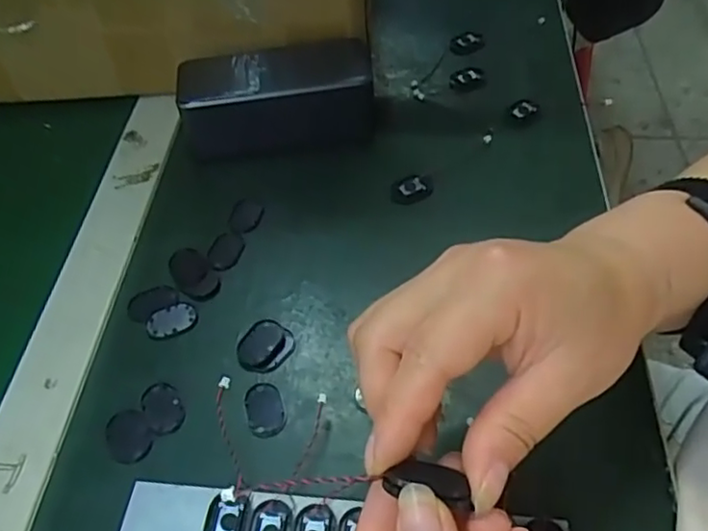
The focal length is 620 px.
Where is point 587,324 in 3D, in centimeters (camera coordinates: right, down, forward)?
(7.7, 2.0, 20.7)

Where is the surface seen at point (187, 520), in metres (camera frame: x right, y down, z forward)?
(-0.076, 0.116, 0.283)

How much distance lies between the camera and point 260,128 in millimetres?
417

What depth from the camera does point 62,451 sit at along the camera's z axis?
1.017 feet

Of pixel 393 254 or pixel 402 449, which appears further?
pixel 393 254

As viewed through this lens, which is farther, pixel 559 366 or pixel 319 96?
pixel 319 96

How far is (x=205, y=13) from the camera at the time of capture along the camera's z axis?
43.1 centimetres

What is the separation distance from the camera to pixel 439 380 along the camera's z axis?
0.20 meters

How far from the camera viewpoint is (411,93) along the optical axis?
474 mm

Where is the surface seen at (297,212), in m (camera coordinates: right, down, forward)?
(-0.036, -0.034, 0.396)

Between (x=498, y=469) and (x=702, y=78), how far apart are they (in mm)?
1759

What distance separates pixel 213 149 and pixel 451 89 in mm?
184

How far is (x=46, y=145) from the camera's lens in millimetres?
466

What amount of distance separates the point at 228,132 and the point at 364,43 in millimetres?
114

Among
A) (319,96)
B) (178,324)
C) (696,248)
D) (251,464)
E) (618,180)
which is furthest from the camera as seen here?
(618,180)

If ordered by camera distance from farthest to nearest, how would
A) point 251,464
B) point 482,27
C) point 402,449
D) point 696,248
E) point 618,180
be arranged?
1. point 618,180
2. point 482,27
3. point 251,464
4. point 696,248
5. point 402,449

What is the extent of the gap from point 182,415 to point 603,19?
94.0 cm

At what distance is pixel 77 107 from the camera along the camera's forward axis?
0.48 metres

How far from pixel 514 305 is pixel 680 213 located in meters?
0.11

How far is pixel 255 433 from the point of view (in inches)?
12.18

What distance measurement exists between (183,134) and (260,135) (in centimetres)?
5.1

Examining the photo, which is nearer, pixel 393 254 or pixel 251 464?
pixel 251 464

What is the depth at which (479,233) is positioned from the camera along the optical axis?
382 mm
